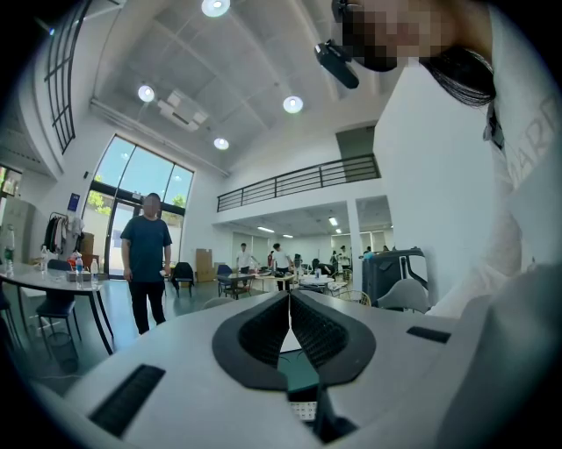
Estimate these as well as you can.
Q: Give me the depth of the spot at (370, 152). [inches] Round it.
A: 142 in
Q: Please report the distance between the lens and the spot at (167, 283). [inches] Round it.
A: 125 in
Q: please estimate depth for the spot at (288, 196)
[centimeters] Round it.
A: 407 cm
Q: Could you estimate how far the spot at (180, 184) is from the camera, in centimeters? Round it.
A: 447 cm
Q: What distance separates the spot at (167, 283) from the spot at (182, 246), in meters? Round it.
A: 1.42 m
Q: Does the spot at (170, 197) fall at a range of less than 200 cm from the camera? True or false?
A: False
